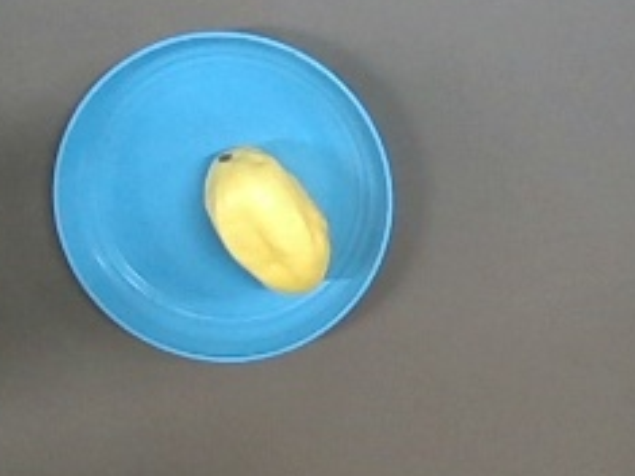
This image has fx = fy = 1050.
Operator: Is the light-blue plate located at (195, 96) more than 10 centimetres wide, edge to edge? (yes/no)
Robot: Yes.
